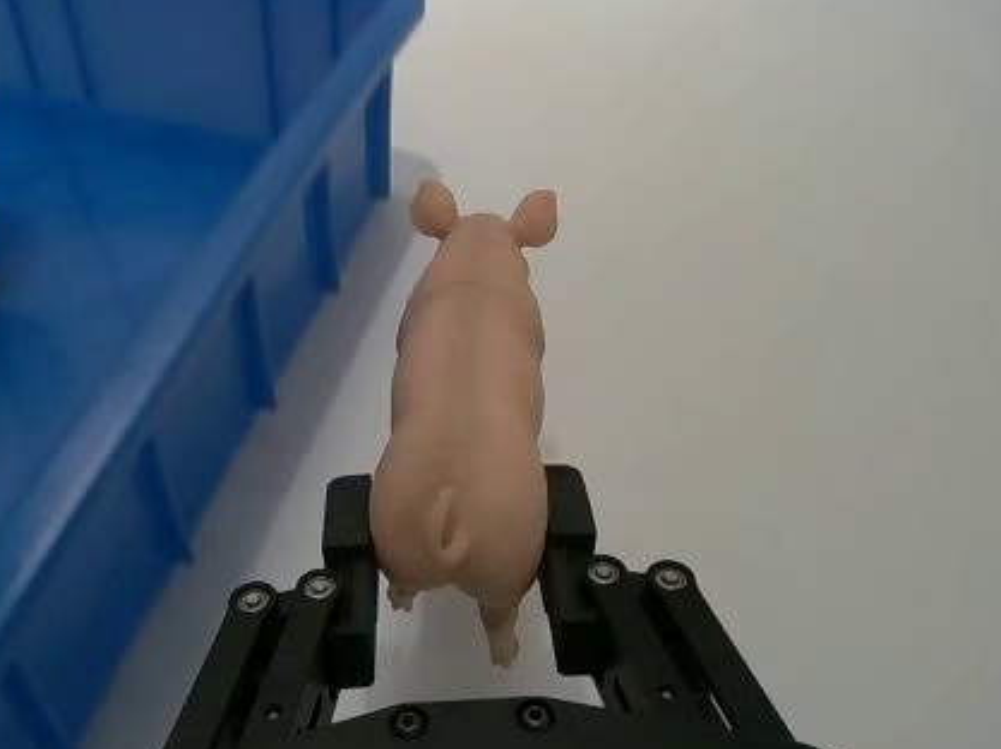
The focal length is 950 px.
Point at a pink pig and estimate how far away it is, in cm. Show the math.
Position in the image: (462, 500)
Edges: (392, 419), (538, 429)
Apparent size = sqrt((538 - 392)^2 + (429 - 419)^2) = 146 px
Physical size ≈ 2.5 cm
Depth = focal length * physical size / apparent size = 950 * 2.5 / 146 = 16.3 cm
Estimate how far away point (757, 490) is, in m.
0.241
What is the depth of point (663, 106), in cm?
36.5
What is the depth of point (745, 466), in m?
0.246
